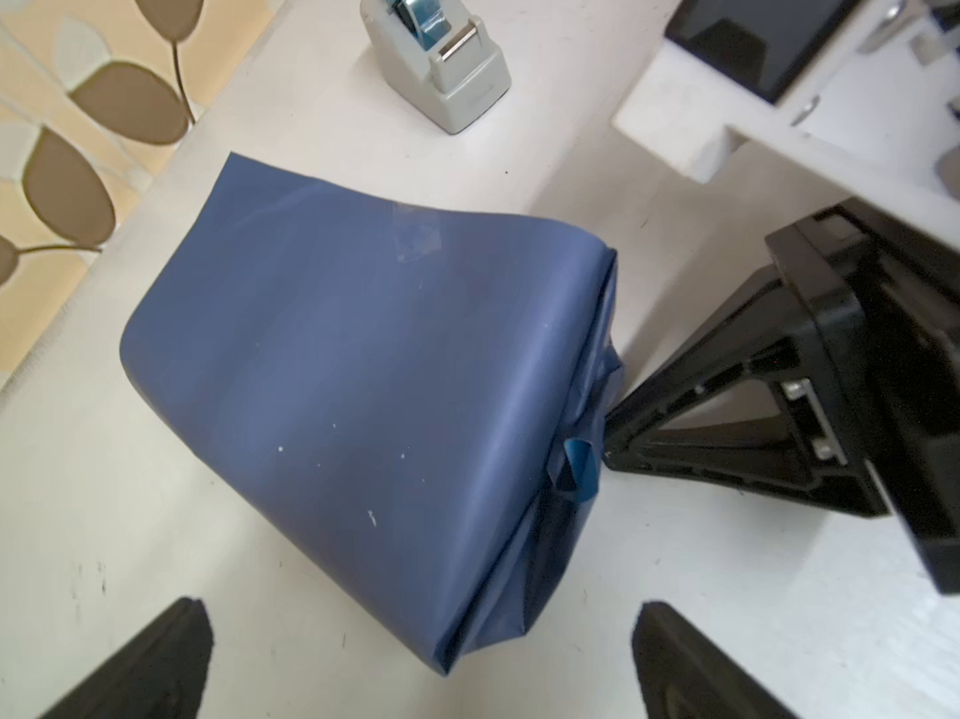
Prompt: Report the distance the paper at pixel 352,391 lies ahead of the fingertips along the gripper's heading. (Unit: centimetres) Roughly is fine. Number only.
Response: 9

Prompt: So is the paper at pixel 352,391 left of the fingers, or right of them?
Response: left

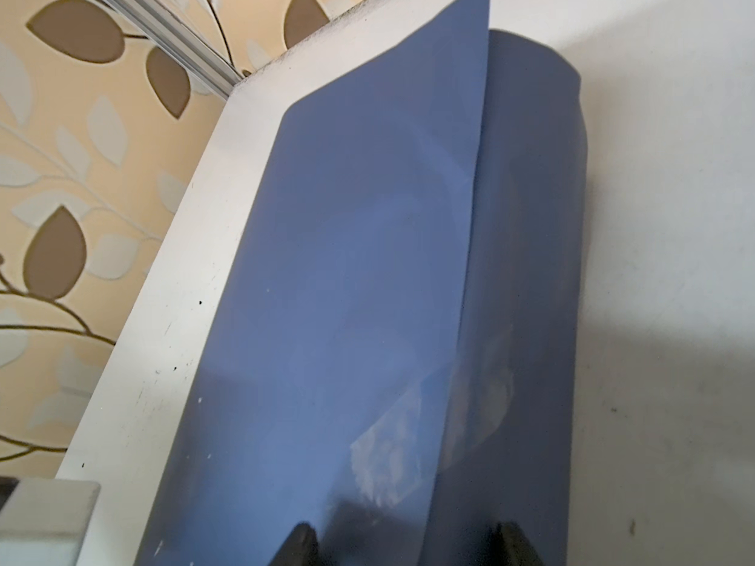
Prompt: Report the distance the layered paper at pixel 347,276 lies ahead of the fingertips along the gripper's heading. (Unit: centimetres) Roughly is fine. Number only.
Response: 6

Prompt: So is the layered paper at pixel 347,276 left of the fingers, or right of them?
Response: left

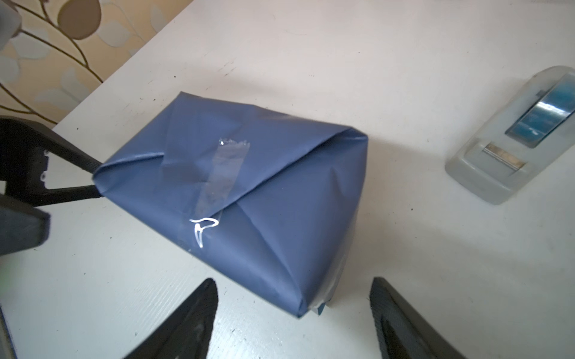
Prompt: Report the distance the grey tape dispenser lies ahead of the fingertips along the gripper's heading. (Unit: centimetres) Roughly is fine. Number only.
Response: 10

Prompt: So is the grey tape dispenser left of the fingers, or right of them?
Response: right

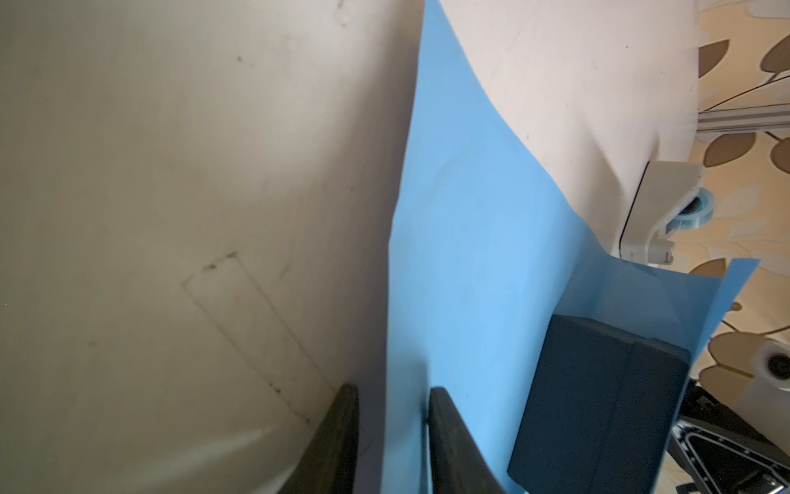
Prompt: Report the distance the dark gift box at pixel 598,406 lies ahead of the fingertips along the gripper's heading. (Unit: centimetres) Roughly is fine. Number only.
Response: 6

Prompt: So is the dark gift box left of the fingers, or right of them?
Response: right

